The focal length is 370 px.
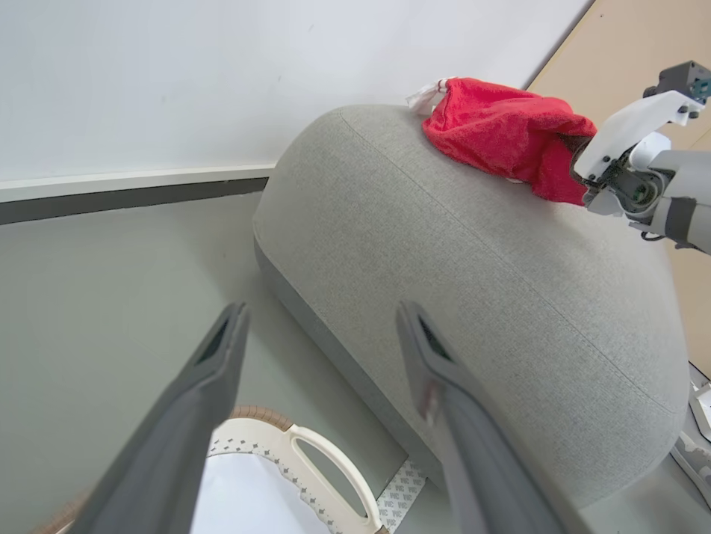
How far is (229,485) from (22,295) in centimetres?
35.8

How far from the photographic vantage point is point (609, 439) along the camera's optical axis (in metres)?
0.357

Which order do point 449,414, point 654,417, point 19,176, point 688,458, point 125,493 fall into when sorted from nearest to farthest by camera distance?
point 125,493 < point 449,414 < point 654,417 < point 19,176 < point 688,458

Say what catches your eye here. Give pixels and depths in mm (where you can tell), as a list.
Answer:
- seat (471, 262): 393 mm
- basket handle (322, 455)
- dark skirting (45, 204): 482 mm

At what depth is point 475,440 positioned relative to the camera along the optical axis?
0.066m

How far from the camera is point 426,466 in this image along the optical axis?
1.600ft

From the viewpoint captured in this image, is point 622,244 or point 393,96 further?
point 393,96

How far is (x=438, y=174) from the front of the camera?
43.1cm

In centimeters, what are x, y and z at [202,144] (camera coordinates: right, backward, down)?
(-27.1, -62.7, -21.8)

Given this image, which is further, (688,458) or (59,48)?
(688,458)

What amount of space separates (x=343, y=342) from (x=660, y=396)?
0.334 metres

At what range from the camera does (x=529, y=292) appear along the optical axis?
0.382 metres

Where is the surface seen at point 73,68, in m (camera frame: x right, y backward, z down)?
(-0.339, -0.403, -0.242)

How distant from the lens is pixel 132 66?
0.453m

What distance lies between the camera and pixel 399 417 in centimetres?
47.3

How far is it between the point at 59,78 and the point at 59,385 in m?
0.365

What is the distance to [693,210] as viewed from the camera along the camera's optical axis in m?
0.322

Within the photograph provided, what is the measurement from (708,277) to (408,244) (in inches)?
57.51
